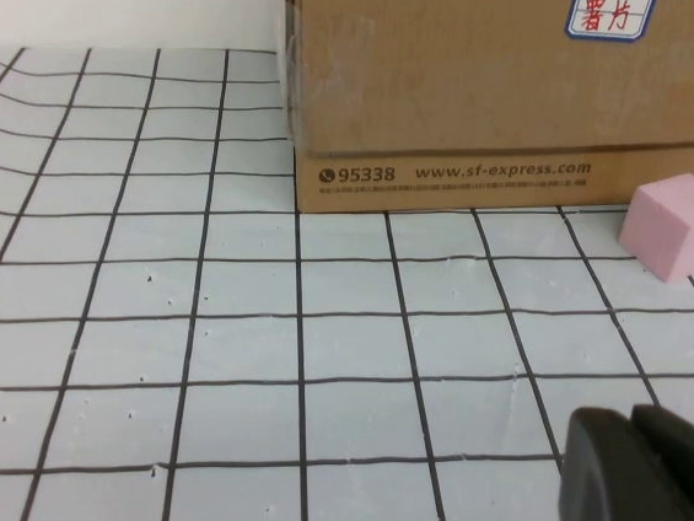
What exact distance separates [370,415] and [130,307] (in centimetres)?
12.3

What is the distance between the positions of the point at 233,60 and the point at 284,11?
0.702ft

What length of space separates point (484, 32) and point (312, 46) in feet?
0.25

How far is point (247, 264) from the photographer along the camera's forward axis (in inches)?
14.31

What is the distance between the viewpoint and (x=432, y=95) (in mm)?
352

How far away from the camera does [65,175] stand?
41.9 cm

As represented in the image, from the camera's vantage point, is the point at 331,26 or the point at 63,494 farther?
the point at 331,26

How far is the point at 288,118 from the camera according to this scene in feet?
1.22

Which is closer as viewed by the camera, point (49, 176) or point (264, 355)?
point (264, 355)

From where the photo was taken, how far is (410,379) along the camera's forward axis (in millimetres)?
310

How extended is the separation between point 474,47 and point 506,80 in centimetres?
2.4

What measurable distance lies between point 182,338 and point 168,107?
21.5 cm

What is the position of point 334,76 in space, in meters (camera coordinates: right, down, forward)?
(-0.006, -0.084, 0.342)

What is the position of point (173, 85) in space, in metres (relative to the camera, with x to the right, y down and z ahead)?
(-0.119, -0.120, 0.510)

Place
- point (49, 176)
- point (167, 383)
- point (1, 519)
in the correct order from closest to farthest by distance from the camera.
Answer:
point (1, 519)
point (167, 383)
point (49, 176)

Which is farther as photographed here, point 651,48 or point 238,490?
point 651,48

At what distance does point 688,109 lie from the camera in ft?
1.23

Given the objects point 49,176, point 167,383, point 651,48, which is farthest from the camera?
point 49,176

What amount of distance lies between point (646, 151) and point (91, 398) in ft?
0.97

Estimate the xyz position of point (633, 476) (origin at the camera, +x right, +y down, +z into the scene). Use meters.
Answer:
(0.034, 0.026, 0.089)

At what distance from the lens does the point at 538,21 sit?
0.33m

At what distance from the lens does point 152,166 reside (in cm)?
42.9

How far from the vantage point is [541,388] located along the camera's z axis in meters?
0.31
